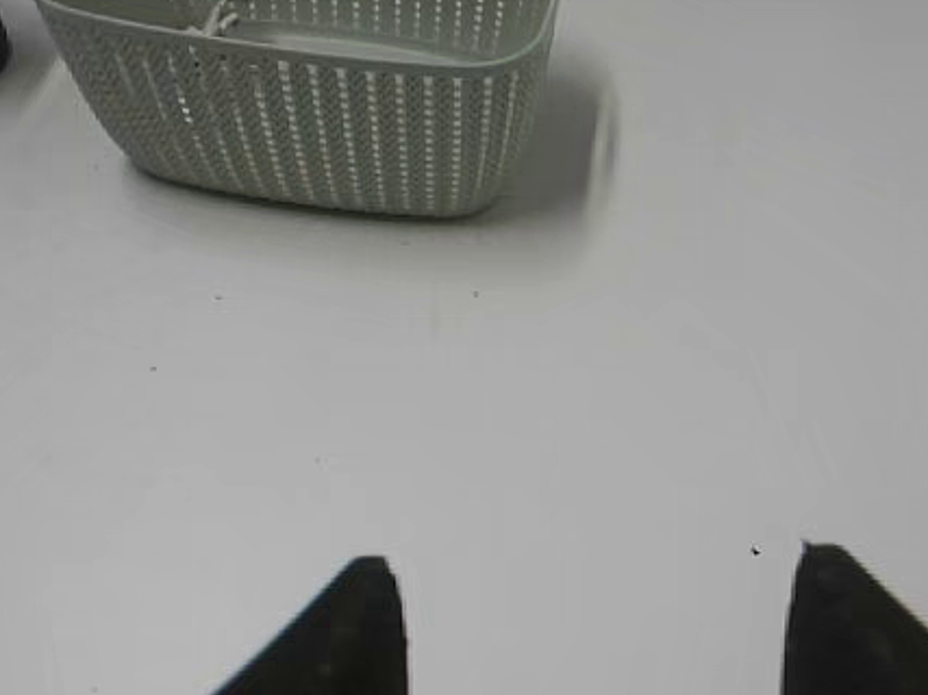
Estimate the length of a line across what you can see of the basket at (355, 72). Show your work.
Real size ≈ 18.4 cm
Edges: (72, 74), (542, 74)
Apparent size = 542 − 72 = 470 px
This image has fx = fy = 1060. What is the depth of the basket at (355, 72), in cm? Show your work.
Depth = focal length × real size ÷ apparent size = 1060 × 18.4 ÷ 470 = 41.5 cm
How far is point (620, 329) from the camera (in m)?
0.44
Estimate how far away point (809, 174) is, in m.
0.52
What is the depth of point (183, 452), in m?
0.39
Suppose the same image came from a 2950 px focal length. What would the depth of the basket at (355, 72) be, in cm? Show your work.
Depth = focal length × real size ÷ apparent size = 2950 × 18.4 ÷ 470 = 115.5 cm
